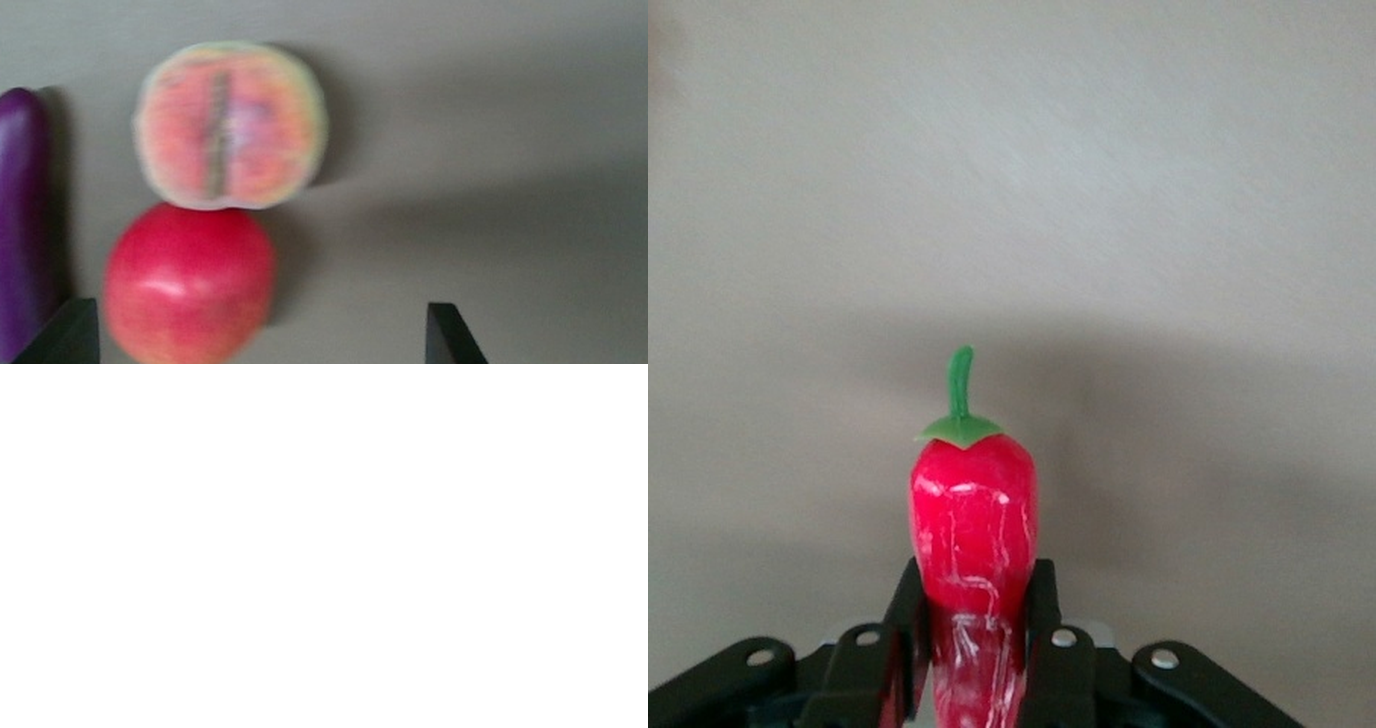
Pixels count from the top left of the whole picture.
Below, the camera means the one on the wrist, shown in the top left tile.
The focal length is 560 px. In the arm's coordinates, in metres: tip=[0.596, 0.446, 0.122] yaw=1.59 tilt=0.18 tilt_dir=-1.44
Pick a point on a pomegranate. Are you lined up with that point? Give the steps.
Pomegranate: pixel (191, 291)
Going straight down, the gripper lands at: (322, 196)
Offset right in the picture ≈ -0.045 m
Offset up in the picture ≈ -0.022 m
Picture right, in the arm's axes = (cos(yaw), sin(yaw)) = (cos(1.59), sin(1.59)) = (-0.019, 1.000)
Picture up, in the arm's axes = (-sin(yaw), cos(yaw)) = (-1.000, -0.019)
Move = offset right * picture right + offset up * picture up = -0.045 * (-0.019, 1.000) + (-0.022) * (-1.000, -0.019) = (0.023, -0.045) m
New position = tip + move = (0.596, 0.446) + (0.023, -0.045) = (0.619, 0.401) m
Distance to move = sqrt(0.023^2 + (-0.045)^2) = 0.051 m
Lined up (within 0.02 m)? 0.051 >= 0.02, so no
